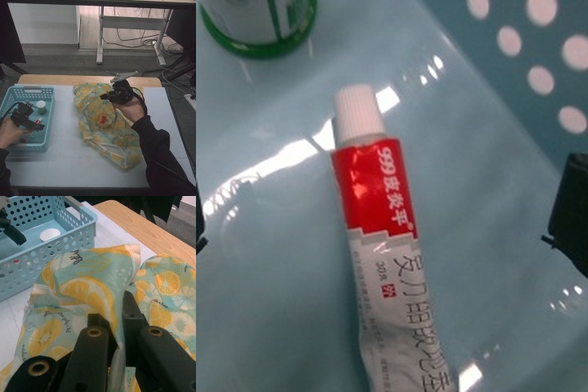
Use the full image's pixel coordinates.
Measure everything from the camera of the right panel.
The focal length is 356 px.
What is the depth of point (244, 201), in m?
0.117
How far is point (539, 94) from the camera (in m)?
0.108
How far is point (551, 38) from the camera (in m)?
0.093
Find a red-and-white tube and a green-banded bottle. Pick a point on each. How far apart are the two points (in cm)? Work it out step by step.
Red-and-white tube: pixel (386, 245), depth ≈ 10.0 cm
Green-banded bottle: pixel (258, 25), depth ≈ 10.6 cm
Gap across the image ≈ 7.6 cm
Depth gap = 10.6 - 10.0 = 0.6 cm
Straight-line distance = √(gap across the image² + depth gap²) = √(7.6² + 0.6²) = 7.6 cm
